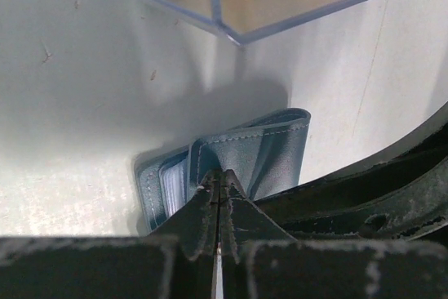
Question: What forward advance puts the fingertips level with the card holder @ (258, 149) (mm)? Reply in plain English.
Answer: Moving straight along its axis, the tool tip reaches the level of the card holder @ (258, 149) after 17 mm.

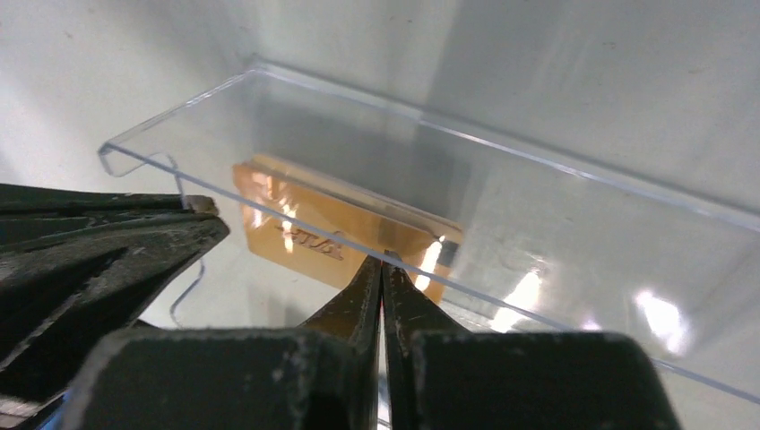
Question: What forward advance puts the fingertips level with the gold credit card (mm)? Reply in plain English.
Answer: Moving straight along its axis, the tool tip reaches the level of the gold credit card after 6 mm.

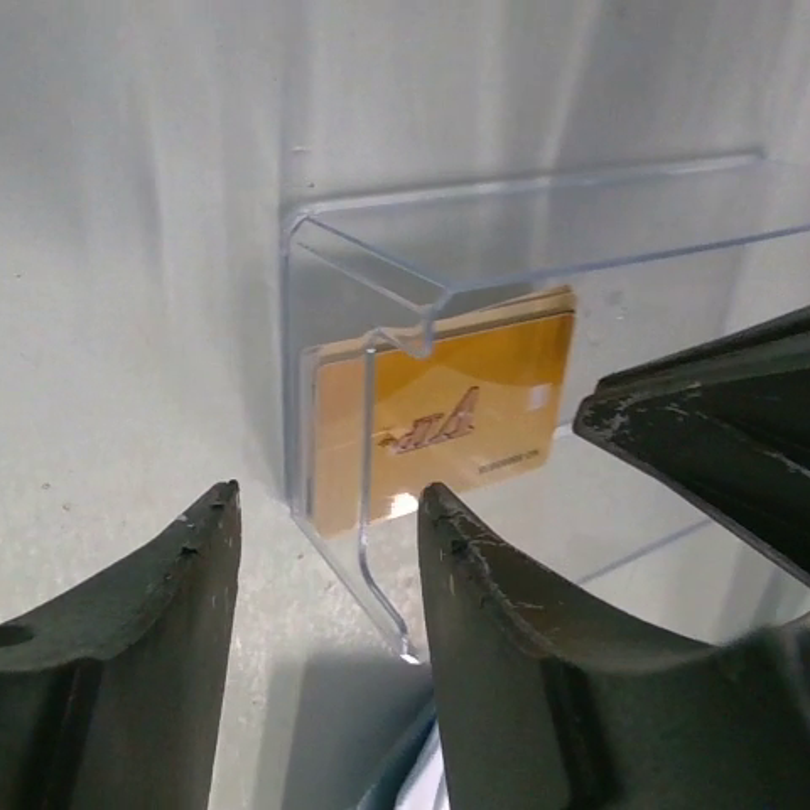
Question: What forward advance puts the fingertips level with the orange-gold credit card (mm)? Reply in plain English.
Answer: Moving straight along its axis, the tool tip reaches the level of the orange-gold credit card after 54 mm.

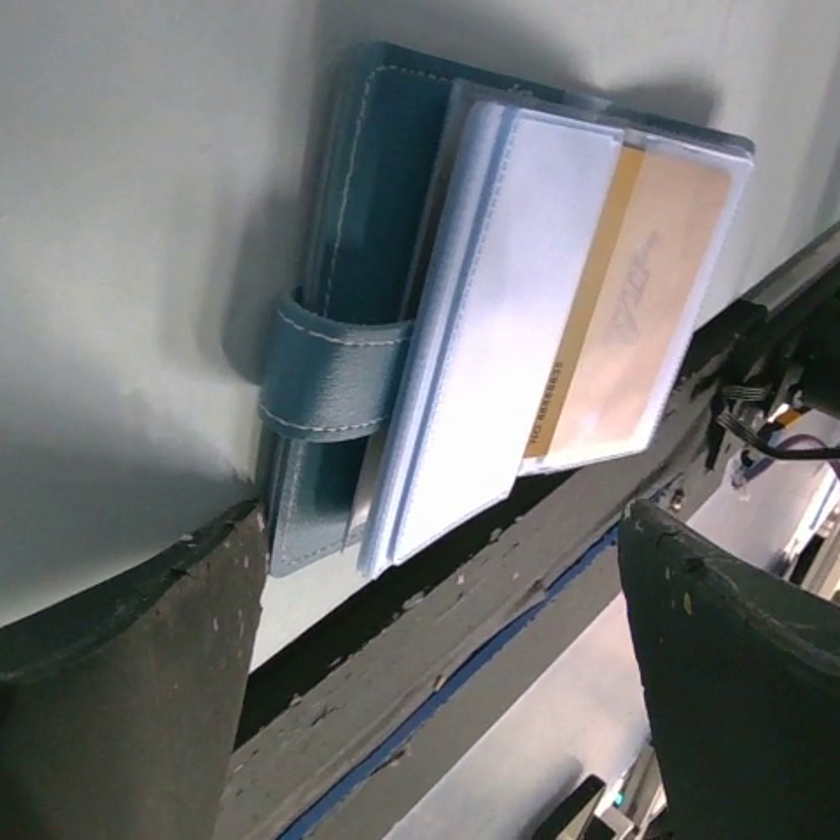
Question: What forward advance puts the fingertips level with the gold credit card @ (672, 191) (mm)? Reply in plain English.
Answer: Moving straight along its axis, the tool tip reaches the level of the gold credit card after 90 mm.

